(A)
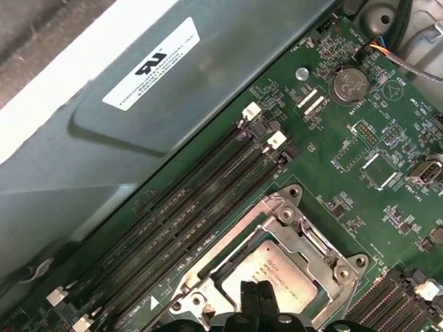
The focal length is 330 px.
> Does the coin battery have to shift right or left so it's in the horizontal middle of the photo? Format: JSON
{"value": "left"}
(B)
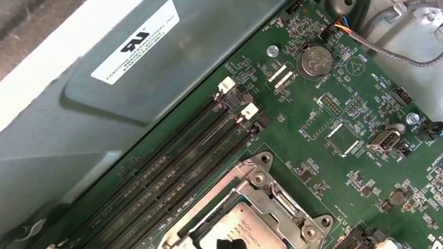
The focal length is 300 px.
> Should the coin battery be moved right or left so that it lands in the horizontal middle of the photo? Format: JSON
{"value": "left"}
